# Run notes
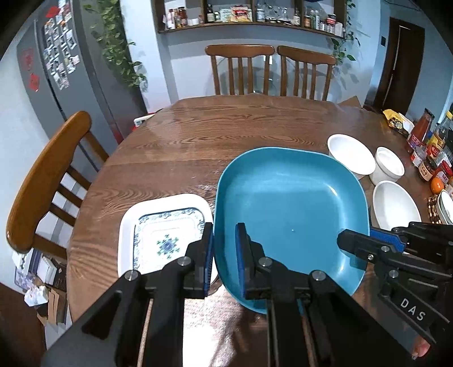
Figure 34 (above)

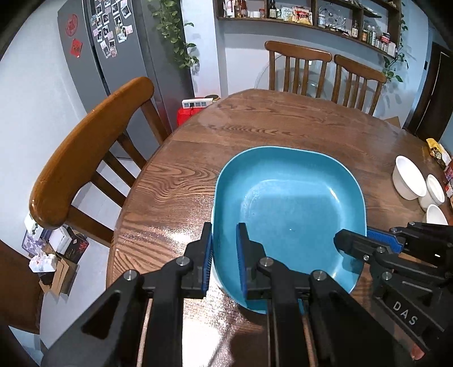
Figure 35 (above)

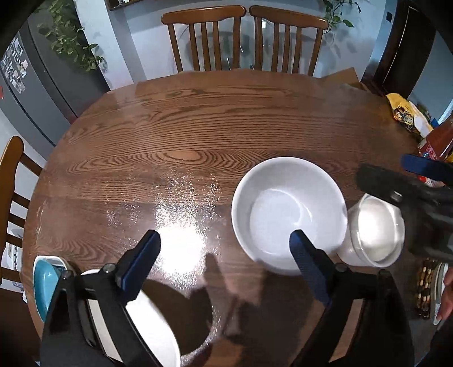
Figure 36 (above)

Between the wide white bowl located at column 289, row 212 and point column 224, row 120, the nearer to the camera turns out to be the wide white bowl located at column 289, row 212.
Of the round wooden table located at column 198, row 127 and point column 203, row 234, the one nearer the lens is point column 203, row 234.
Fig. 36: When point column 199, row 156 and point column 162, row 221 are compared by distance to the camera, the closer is point column 162, row 221.
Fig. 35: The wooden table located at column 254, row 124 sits 0.40 m from the camera.
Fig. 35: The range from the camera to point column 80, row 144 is 0.24 m.
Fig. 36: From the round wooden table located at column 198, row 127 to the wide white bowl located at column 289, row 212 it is 0.19 m.
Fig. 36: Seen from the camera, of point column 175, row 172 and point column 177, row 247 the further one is point column 175, row 172.
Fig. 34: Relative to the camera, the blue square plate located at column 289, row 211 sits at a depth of 0.14 m.
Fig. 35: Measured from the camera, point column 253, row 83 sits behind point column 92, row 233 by 1.02 m.
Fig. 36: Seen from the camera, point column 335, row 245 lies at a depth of 0.13 m.
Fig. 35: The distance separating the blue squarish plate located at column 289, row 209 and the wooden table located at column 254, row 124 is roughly 0.31 m.
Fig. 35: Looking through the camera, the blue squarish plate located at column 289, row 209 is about 0.14 m away.
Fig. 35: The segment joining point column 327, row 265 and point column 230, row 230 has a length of 0.09 m.
